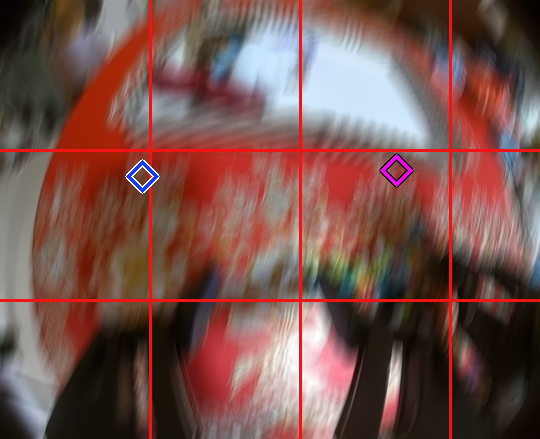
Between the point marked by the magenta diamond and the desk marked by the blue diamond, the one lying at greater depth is the point marked by the magenta diamond.
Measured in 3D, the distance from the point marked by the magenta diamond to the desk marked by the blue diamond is 22.1 cm.
